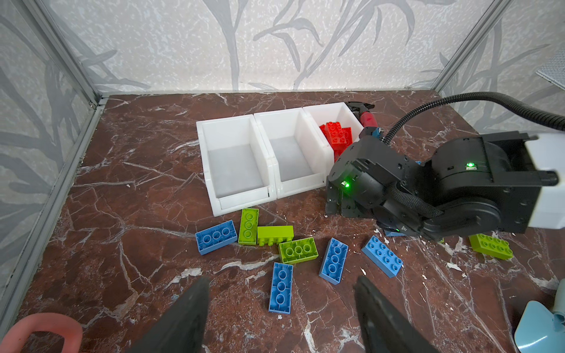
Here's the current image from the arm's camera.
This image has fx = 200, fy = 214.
Input: Would you say the lime brick near (299, 250) is left or right of the gripper?
Output: Right!
Input: Are my finger tips less than 20 inches off from the blue brick near (375, 249)? Return a boolean.
Output: True
Input: how far ahead of the gripper tips is the blue lego near (281, 288) along its axis
Output: Looks like 5.7 inches.
Input: Need the left-right offset of the blue lego near (281, 288) wrt the fingertips.
Output: About 0.1 inches to the right, I think.
